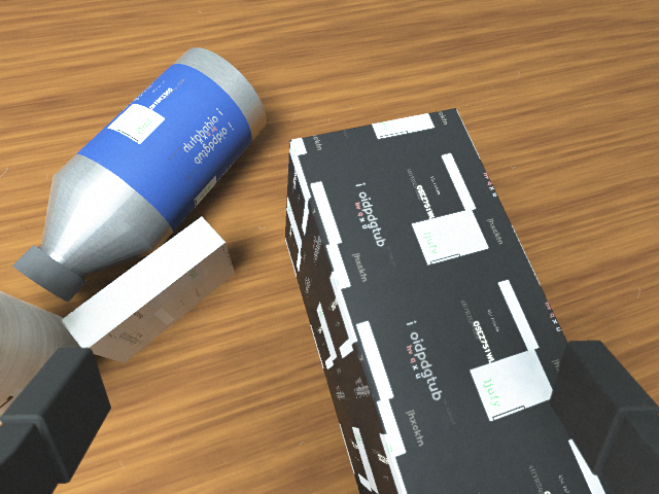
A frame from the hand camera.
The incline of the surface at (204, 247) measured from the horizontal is 1 degree.
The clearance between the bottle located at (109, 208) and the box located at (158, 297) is 1.2 cm.
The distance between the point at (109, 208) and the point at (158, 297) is 4.8 cm.
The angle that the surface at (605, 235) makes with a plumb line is 90 degrees.
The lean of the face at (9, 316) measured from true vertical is 0 degrees.
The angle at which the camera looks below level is 68 degrees.
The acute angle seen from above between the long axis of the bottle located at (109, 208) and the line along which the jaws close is 57 degrees.
